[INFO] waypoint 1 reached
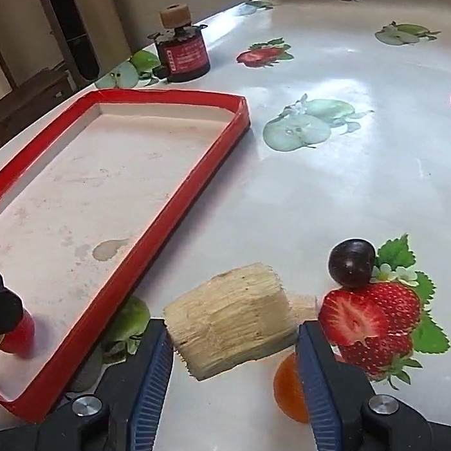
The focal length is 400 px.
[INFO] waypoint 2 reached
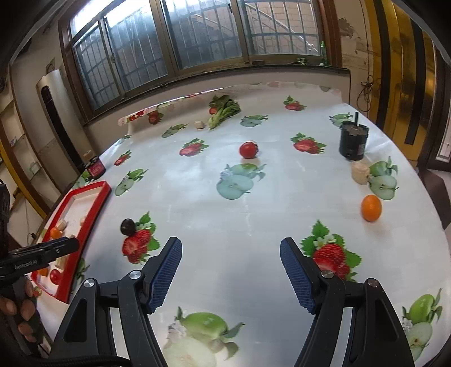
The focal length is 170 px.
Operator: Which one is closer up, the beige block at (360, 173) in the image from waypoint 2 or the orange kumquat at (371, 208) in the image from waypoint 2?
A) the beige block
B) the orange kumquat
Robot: B)
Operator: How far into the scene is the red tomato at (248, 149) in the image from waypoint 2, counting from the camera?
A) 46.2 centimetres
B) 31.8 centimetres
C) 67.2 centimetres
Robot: B)
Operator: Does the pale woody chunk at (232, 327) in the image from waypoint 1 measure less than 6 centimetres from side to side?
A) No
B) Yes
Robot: B)
